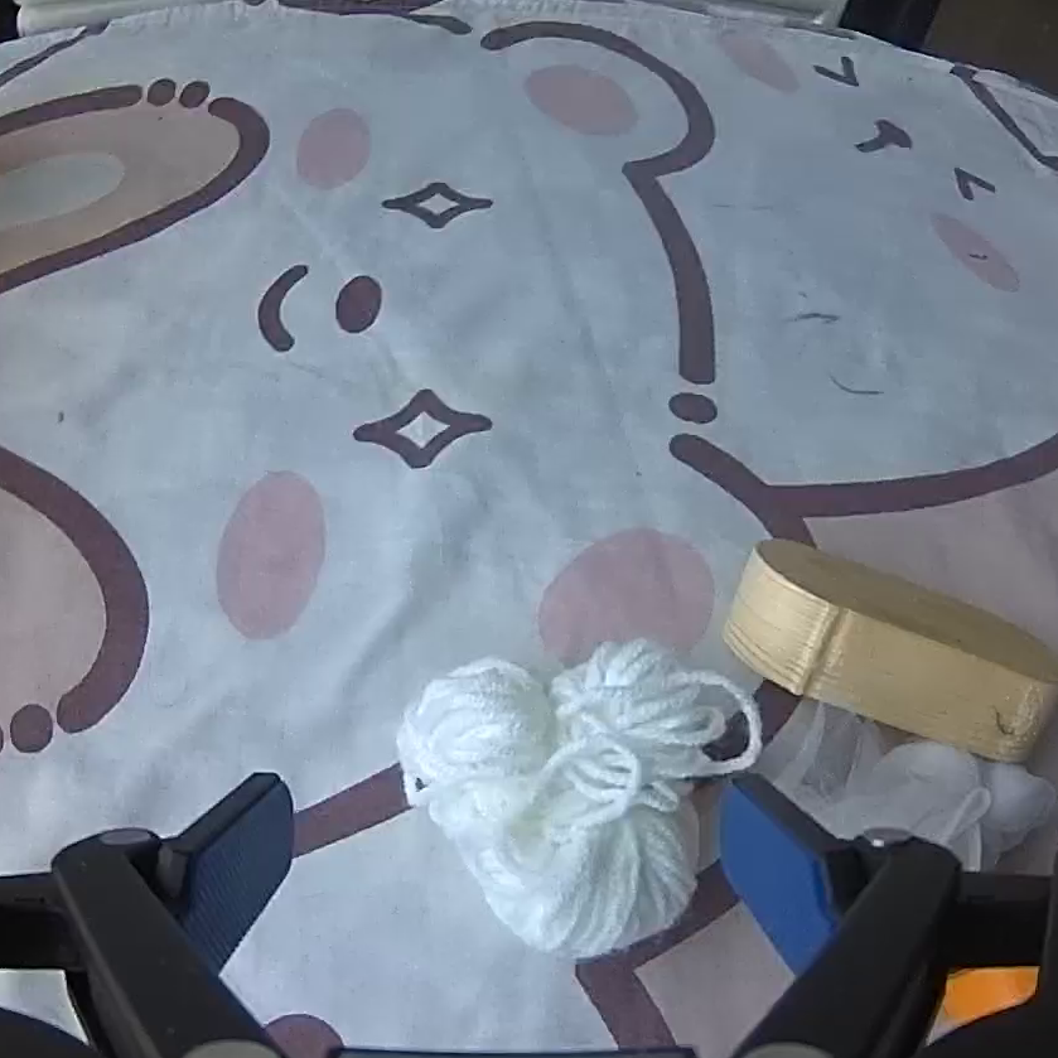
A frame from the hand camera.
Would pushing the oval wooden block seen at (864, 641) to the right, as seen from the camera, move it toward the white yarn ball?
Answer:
No.
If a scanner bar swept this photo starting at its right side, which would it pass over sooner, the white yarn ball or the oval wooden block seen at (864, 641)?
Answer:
The oval wooden block.
